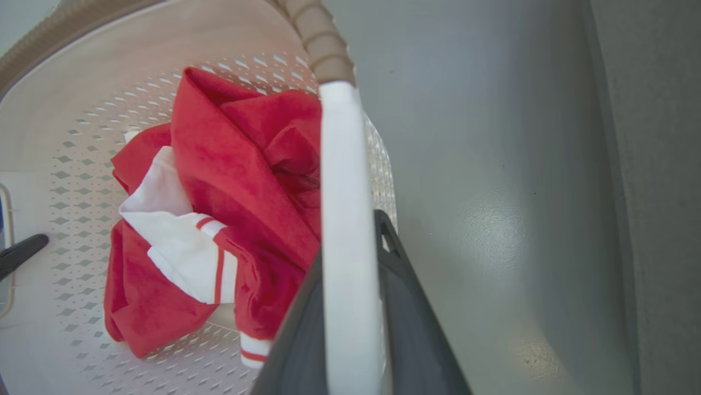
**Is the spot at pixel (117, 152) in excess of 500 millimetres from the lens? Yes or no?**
no

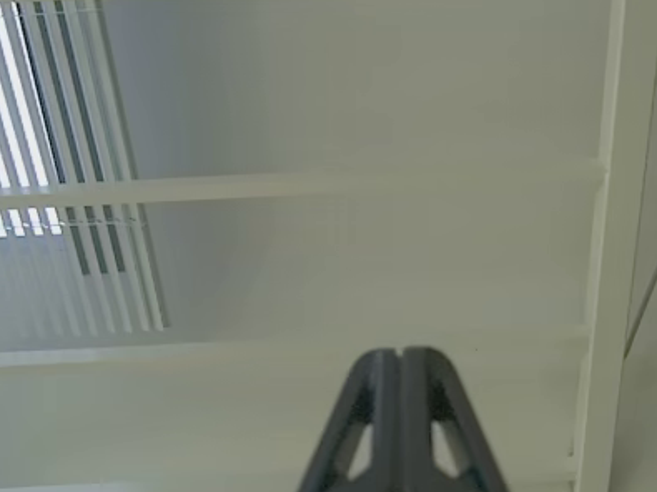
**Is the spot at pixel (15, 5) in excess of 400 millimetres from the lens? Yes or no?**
yes

